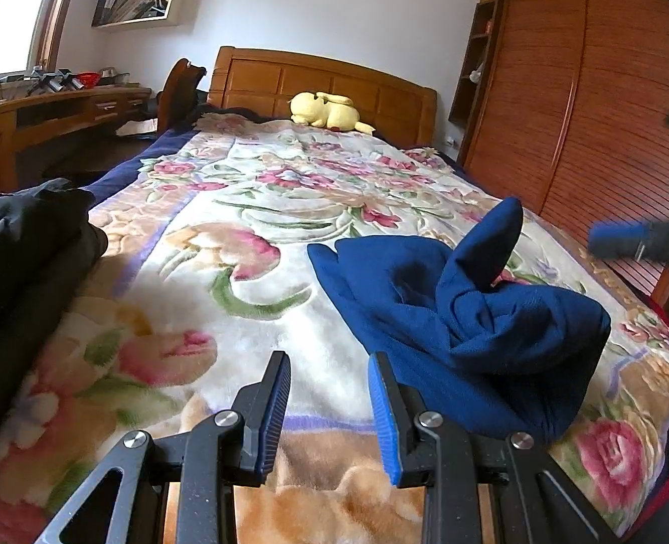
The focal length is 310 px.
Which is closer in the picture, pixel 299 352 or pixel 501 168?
pixel 299 352

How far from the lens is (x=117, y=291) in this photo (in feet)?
0.806

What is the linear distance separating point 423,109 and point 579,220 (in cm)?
124.6

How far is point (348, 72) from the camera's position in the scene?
1.554 meters

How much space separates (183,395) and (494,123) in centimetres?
173.8

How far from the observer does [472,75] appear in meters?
1.453

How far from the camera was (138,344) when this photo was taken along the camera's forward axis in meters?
0.201

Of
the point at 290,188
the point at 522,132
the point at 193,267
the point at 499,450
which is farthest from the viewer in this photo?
the point at 522,132

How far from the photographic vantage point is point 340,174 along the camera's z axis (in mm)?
866

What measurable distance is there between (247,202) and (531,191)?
1194 mm

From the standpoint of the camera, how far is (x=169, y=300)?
25.7cm

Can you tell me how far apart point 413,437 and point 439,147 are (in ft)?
7.089

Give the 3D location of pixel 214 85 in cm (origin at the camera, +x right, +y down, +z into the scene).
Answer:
(-66.0, -104.7, 140.9)

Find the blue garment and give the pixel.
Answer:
[463,319]

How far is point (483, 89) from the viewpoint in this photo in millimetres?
1372

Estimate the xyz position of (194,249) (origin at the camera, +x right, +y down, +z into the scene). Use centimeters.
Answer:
(-16.7, -2.8, 34.3)

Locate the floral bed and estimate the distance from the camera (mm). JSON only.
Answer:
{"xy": [237, 229], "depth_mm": 411}

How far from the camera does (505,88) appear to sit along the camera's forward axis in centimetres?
123.0

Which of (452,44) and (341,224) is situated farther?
(452,44)
